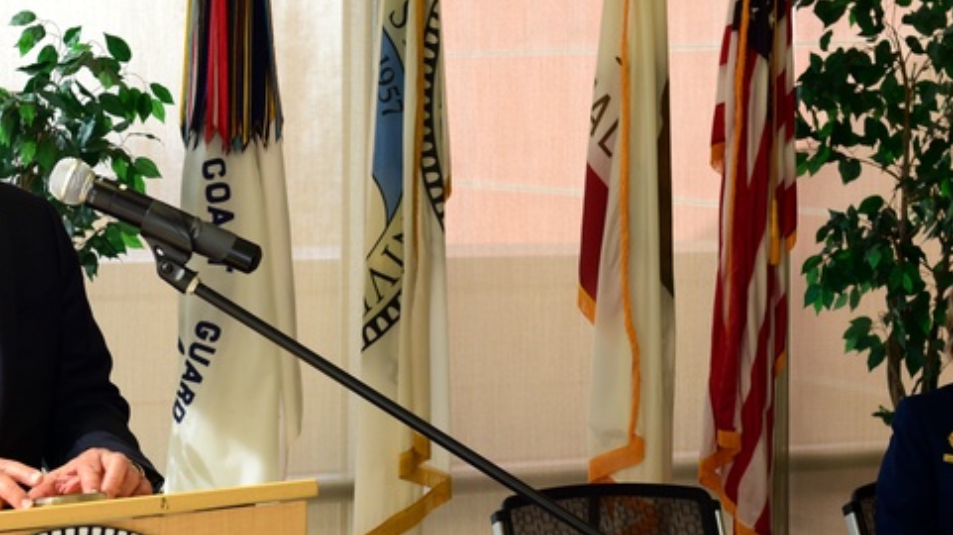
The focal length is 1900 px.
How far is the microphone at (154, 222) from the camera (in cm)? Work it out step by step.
Edge pixels: (51, 171), (257, 269)
True size across the line of sight ~ 22.1 cm
Size in the image = sqrt((257 - 51)**2 + (269 - 171)**2) = 228 px
Distance from the camera = focal length * true size / size in the image = 1900 * 22.1 / 228 = 184.2 cm
